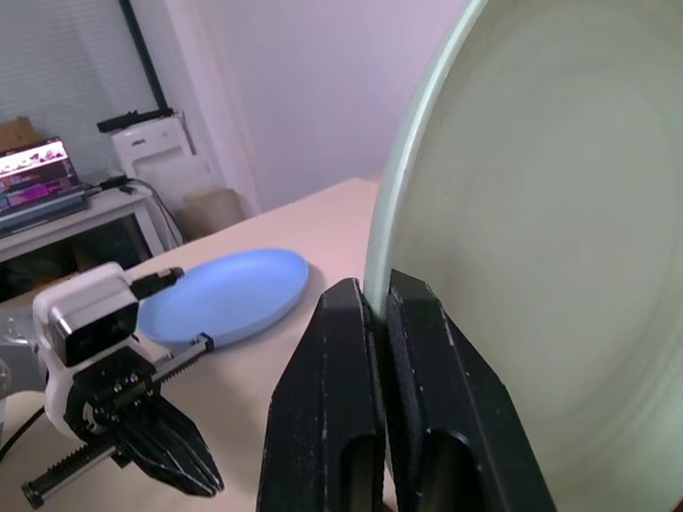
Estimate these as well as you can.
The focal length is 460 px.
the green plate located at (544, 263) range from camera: 5.2 in
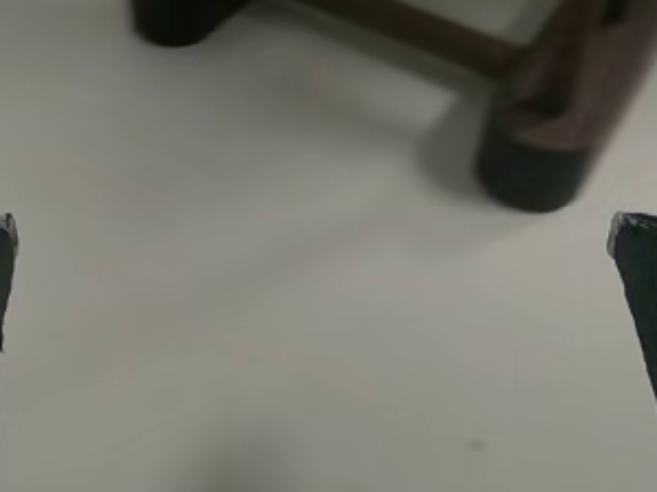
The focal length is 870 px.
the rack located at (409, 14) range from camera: 8.4 in
